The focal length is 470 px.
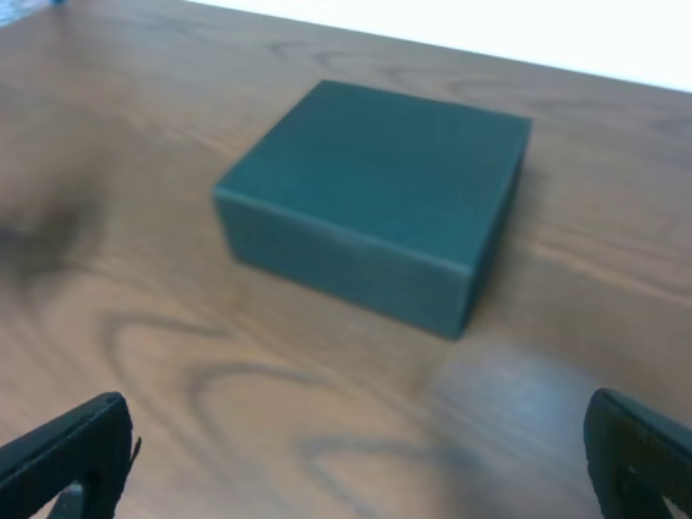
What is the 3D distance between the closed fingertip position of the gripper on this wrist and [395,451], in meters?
0.219

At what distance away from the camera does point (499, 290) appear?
1.221 feet

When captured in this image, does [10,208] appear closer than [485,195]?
No

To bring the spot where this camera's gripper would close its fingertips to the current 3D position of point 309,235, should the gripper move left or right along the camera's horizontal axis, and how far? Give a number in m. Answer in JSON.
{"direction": "left", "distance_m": 0.027}

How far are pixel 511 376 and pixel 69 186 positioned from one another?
474 mm

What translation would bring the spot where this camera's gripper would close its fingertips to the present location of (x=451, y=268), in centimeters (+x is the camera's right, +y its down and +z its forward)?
(6.4, -2.9, 19.2)

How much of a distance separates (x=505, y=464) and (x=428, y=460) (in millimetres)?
46

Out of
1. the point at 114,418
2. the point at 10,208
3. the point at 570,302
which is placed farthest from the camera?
the point at 10,208

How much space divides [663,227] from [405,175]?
0.247 m

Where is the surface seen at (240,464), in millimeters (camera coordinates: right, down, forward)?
(-67, 130, 295)

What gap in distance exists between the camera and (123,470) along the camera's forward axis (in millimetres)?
97

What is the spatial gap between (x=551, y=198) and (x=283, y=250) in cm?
26.1

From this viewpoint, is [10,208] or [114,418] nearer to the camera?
[114,418]

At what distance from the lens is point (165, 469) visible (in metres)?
0.296

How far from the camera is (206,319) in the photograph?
371 mm

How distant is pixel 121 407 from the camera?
3.78 inches

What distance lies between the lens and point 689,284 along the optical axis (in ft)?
1.193

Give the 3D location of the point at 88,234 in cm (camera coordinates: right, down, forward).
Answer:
(-24.6, -2.4, 44.7)

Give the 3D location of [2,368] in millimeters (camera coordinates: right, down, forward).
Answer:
(-260, 82, 354)

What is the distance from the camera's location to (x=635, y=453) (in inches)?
3.05

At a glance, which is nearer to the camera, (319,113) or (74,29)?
(319,113)

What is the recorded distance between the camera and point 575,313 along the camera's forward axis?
35.3 cm

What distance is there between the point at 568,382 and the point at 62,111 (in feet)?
2.161

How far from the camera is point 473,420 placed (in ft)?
0.998

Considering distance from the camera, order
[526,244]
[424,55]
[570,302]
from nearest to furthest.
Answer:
[570,302], [526,244], [424,55]

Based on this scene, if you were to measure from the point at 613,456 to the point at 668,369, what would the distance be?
293 millimetres

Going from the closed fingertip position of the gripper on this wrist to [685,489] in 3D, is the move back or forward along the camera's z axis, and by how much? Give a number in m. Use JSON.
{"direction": "back", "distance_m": 0.029}
